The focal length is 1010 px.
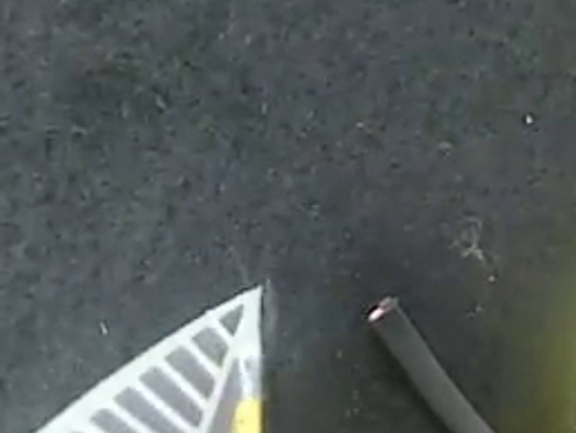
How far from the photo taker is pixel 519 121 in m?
0.137

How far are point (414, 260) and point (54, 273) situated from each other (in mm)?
48

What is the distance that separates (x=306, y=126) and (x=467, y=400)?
0.045 metres

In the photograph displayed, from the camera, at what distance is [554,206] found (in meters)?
0.138

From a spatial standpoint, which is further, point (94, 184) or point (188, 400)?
point (94, 184)

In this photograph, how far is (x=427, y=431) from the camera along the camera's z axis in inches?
5.59

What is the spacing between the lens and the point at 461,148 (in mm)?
137

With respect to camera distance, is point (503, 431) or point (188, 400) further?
point (503, 431)

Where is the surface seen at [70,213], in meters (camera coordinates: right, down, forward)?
(-0.028, -0.001, 0.136)

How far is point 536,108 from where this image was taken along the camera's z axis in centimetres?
13.6

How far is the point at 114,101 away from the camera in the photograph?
13.4cm

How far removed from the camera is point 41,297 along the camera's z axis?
0.138 metres

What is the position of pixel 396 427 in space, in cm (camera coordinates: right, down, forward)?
(1.5, 2.9, 14.2)

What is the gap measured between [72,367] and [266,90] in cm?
4.5

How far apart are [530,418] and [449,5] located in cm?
5.9

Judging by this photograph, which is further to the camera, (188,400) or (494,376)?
(494,376)

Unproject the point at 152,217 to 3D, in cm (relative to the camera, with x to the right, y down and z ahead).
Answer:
(-1.8, 0.0, 13.7)

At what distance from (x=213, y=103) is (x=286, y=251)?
0.072ft

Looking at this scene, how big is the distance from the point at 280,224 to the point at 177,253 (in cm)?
1.4

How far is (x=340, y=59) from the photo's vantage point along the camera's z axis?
0.441 ft

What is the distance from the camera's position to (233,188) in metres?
0.136
